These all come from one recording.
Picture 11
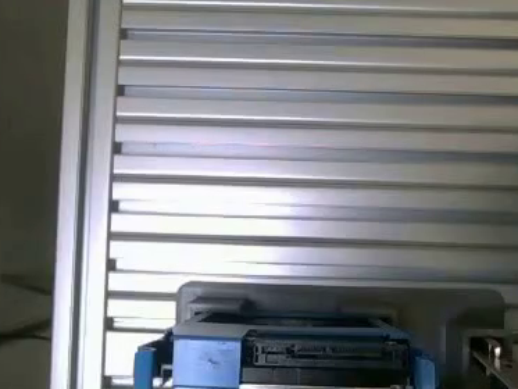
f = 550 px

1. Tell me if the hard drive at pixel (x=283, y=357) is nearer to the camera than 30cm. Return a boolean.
true
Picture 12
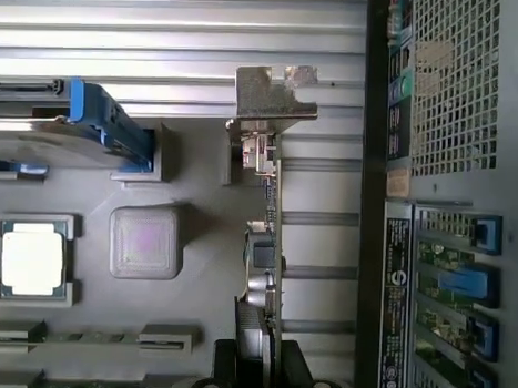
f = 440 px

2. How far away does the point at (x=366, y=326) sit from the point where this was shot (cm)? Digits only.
30.3
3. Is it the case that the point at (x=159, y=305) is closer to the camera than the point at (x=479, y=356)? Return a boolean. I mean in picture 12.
false
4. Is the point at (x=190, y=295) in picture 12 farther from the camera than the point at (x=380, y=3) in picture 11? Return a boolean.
false
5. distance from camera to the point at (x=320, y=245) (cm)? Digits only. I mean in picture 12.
31.8
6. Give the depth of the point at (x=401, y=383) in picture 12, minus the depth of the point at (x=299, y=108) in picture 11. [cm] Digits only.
-7.5
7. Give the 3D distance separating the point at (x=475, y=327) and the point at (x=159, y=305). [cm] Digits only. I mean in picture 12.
20.0
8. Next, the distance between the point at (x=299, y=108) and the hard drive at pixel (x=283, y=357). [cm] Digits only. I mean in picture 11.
20.8
